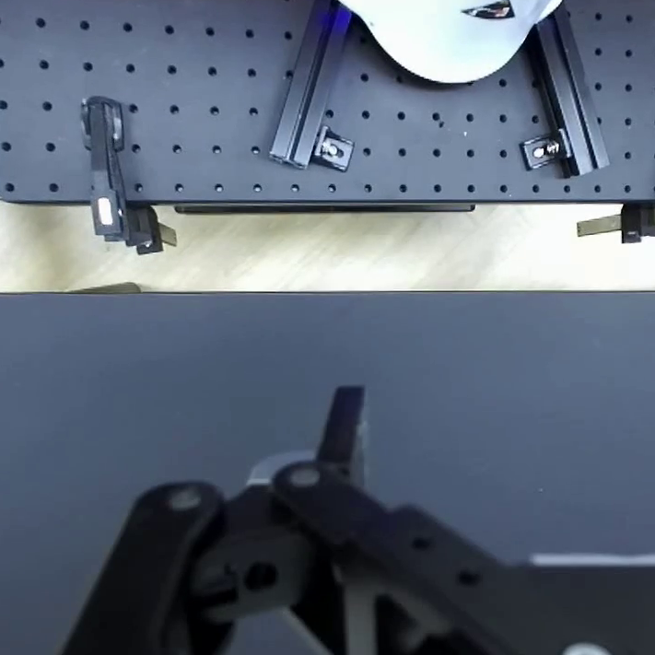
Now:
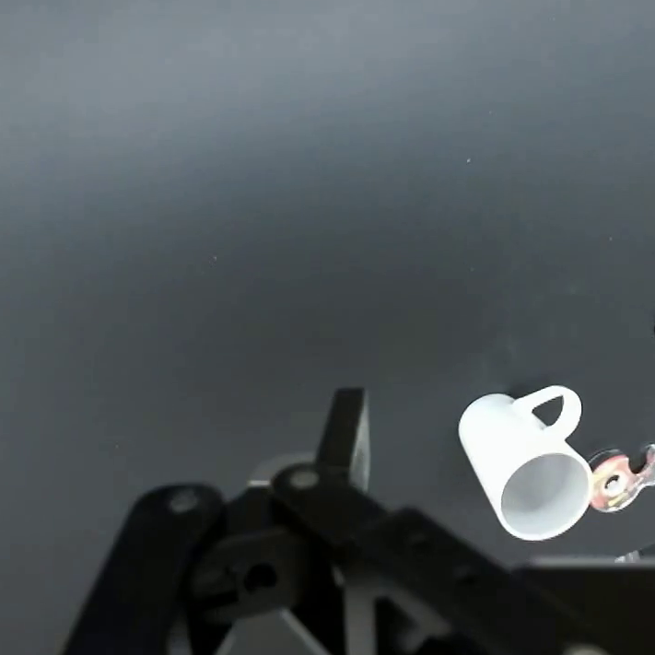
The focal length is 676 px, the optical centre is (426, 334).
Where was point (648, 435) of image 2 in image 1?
out of view
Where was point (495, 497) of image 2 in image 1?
out of view
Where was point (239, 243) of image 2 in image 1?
hidden
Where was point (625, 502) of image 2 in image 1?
out of view
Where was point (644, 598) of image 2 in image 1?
on the gripper
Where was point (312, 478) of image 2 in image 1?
on the gripper
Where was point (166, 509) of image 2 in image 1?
on the gripper
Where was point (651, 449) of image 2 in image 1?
out of view
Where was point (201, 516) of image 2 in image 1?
on the gripper
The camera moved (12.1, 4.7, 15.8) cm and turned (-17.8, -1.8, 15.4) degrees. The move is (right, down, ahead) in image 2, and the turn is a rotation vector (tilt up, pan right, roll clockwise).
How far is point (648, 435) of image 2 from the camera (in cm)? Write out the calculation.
Same point in image 1: out of view, so can't triangulate
Estimated depth ≈ 72.4 cm
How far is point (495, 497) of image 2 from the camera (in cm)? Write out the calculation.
Same point in image 1: out of view, so can't triangulate
Estimated depth ≈ 54.4 cm
